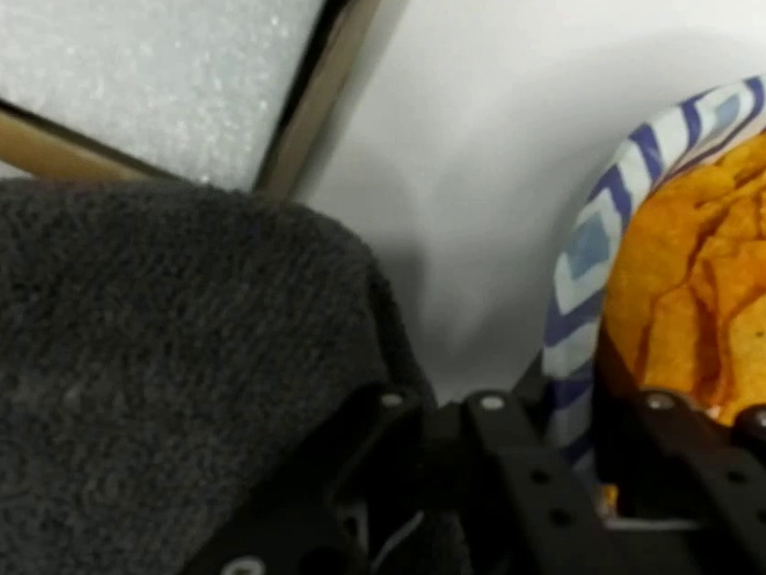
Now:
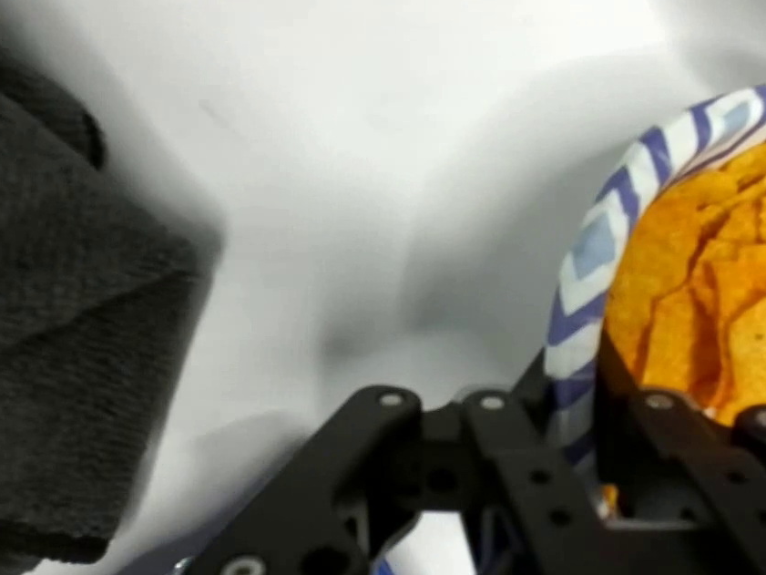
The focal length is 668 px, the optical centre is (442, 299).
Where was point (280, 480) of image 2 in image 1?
on the gripper
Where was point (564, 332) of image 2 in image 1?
moved
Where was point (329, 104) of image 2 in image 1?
hidden
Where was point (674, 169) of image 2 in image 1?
moved
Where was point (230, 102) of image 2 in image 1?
hidden
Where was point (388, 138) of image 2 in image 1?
hidden
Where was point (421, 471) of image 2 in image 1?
on the gripper
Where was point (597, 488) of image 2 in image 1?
on the gripper
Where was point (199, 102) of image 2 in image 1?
hidden
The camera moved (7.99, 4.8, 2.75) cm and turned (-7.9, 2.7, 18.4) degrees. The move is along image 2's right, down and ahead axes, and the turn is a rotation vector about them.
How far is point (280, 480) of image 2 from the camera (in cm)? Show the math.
Same point in image 1: it moves with the camera, so can't triangulate
Depth by eye ~ 10.2 cm
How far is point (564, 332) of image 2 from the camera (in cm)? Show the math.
Same point in image 1: it moved, so can't triangulate
Depth by eye ~ 13.4 cm
